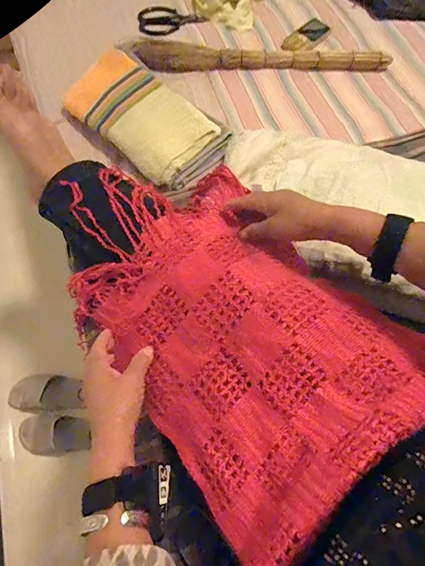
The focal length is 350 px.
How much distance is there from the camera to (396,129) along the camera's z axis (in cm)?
70.8

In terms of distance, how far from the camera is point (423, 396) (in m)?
0.343

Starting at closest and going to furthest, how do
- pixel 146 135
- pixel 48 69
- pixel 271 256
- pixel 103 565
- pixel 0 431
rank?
pixel 103 565
pixel 271 256
pixel 146 135
pixel 48 69
pixel 0 431

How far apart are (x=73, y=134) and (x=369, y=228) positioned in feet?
2.105

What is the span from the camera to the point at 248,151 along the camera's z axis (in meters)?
0.585

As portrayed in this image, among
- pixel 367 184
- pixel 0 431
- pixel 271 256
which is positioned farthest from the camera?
pixel 0 431

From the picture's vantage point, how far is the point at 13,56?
0.889 metres

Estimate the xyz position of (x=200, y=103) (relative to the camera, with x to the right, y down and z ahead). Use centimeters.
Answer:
(-2.5, -38.3, 74.1)

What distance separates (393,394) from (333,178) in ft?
1.105

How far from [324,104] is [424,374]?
1.960 ft

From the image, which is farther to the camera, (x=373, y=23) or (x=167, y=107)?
(x=373, y=23)

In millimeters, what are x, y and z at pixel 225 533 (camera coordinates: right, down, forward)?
(13, 251, 349)

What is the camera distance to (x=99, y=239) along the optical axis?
1.681 feet

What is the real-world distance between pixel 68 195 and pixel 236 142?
0.942 feet

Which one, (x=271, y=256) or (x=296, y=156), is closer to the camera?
(x=271, y=256)

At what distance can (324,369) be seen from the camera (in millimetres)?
379

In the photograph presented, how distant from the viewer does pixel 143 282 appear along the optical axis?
462 millimetres

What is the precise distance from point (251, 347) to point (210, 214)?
0.676ft

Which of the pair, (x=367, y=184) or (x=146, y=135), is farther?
(x=146, y=135)

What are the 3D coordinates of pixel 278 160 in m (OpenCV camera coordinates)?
(0.108, -0.201, 0.572)

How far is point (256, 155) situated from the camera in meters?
0.584

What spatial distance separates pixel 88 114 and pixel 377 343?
2.260 feet

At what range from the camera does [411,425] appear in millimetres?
318
